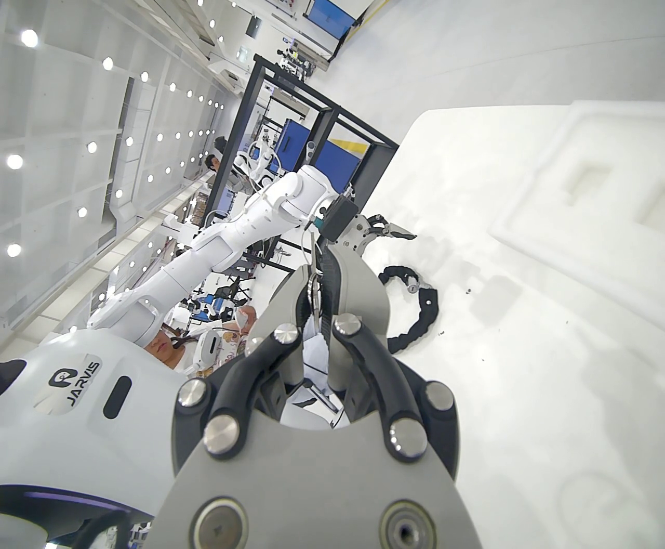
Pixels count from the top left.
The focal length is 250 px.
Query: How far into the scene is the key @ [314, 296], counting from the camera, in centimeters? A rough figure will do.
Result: 11 cm.
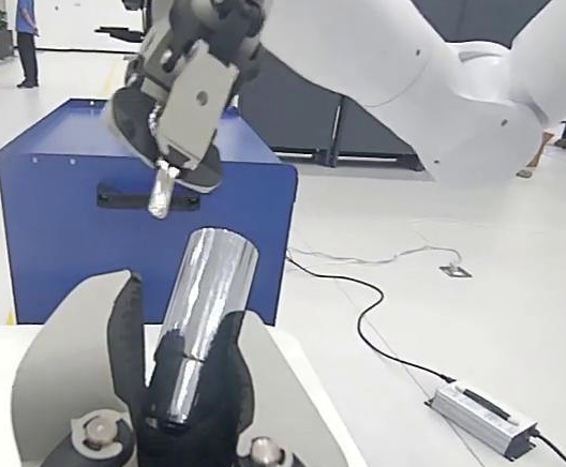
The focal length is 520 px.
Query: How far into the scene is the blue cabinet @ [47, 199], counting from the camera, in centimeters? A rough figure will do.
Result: 67 cm.
